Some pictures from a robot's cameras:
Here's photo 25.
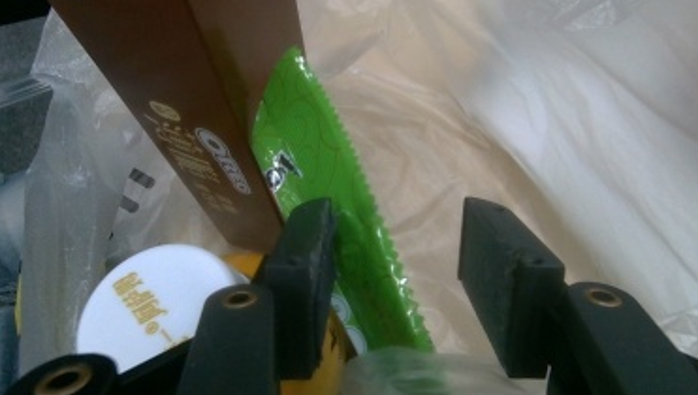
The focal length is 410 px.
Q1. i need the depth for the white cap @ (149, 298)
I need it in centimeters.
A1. about 7.4 cm

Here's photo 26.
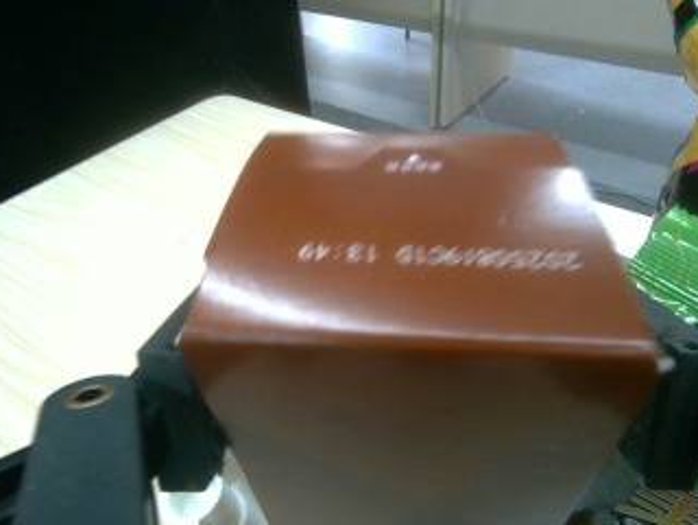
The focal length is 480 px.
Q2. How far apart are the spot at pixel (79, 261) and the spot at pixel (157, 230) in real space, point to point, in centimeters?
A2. about 6.0 cm

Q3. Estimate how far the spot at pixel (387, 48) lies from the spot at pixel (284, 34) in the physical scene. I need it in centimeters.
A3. about 124.5 cm

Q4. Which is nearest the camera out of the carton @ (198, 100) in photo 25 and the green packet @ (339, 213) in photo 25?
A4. the green packet

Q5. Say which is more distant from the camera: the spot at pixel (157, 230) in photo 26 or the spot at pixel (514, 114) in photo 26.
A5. the spot at pixel (514, 114) in photo 26

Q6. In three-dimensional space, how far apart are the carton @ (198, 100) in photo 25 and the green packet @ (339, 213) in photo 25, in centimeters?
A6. about 6.4 cm

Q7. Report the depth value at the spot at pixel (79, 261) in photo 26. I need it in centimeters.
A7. about 36.4 cm

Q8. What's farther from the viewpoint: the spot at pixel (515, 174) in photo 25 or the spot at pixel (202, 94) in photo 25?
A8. the spot at pixel (515, 174) in photo 25

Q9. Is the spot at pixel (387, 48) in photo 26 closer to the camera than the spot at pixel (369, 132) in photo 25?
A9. no

